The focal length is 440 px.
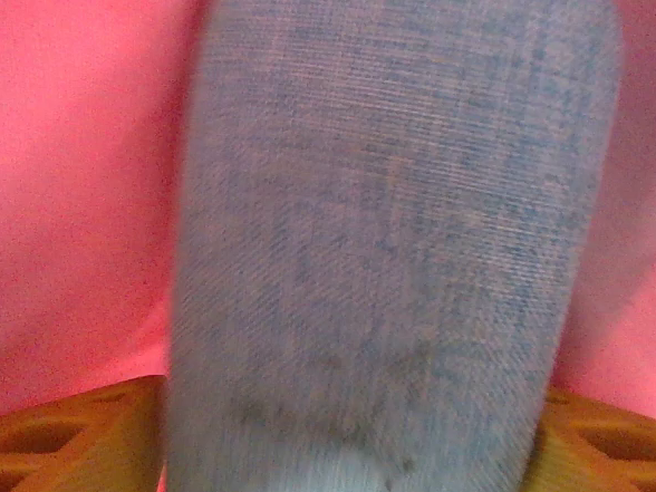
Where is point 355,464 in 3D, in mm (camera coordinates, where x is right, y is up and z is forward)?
(4, -34, 69)

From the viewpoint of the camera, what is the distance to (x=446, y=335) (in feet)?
0.220

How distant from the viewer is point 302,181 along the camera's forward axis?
6.8cm

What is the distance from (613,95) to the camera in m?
0.067

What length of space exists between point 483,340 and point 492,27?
47mm

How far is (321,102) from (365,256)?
25mm

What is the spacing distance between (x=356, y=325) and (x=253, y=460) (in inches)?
1.11

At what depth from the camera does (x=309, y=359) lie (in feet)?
0.227

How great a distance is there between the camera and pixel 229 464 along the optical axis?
0.239ft

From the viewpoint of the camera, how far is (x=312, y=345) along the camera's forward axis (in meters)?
0.069

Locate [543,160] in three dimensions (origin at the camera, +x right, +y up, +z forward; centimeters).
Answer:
(3.2, 1.3, 6.4)

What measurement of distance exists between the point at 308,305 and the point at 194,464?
0.034 meters

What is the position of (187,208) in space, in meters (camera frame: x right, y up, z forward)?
(-0.024, 0.006, 0.074)

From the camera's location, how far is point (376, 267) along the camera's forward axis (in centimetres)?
6.8

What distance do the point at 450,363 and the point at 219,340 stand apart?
0.037 meters

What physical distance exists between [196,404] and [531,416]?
55mm

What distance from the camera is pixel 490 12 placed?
65 mm

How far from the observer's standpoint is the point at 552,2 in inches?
2.52
